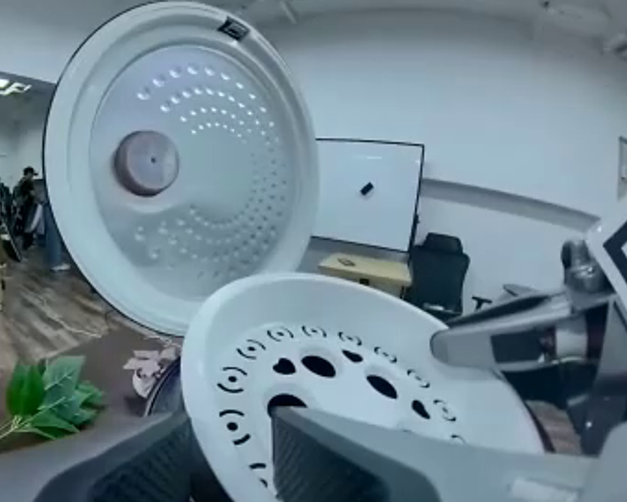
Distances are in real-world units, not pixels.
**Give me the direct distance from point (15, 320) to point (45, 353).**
70.3 cm

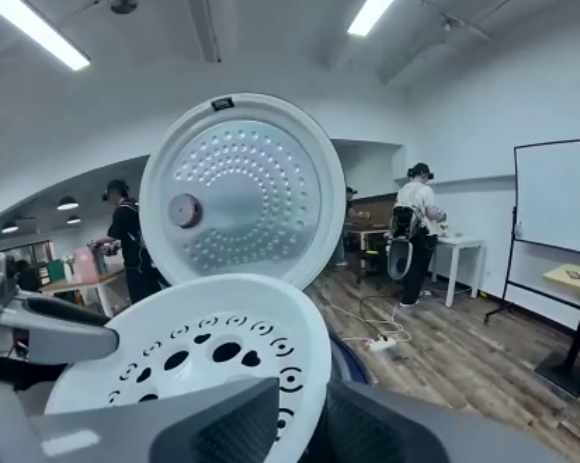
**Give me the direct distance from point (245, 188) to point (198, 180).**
6.4 cm

